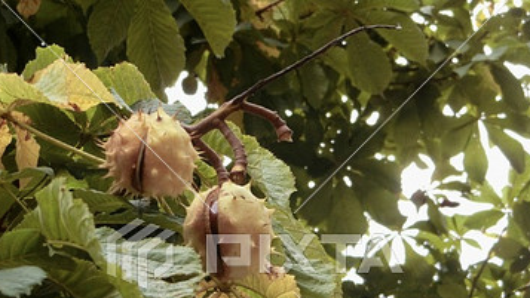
the tan seed pod located at column 230, row 223 camera distance ... 78.8 centimetres
the brown stem on fruit located at column 306, row 60 depth (from camera) ... 79.1 centimetres
the brown branch located at column 257, row 110 depth from viewpoint ... 83.7 centimetres
the spot at pixel column 0, row 187 depth estimate ... 83.5 centimetres
measured depth of the spot at pixel column 73, row 223 ... 71.3 centimetres
real distance the tan seed pod located at column 230, row 223 to the brown stem on fruit located at column 306, row 60 ... 10.1 centimetres
the spot at pixel column 220, row 202 distance to camera ... 79.4 centimetres
camera range to the spot at pixel column 135, row 227 ... 81.7 centimetres
